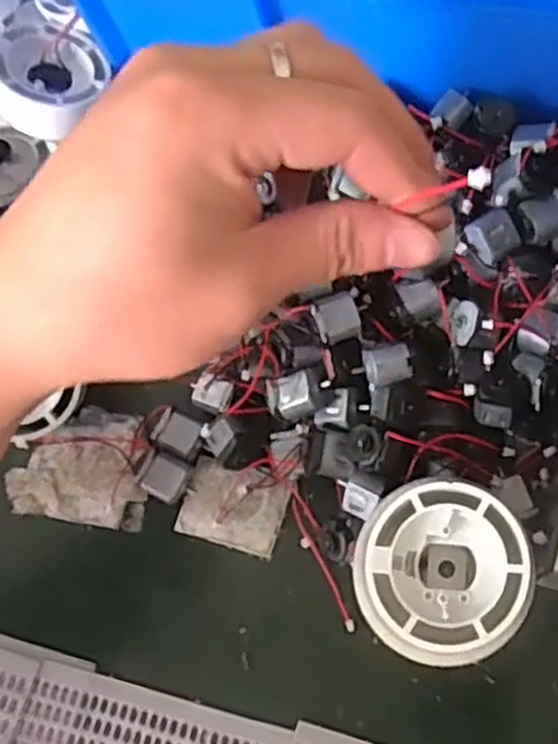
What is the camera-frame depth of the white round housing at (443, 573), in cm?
27.2
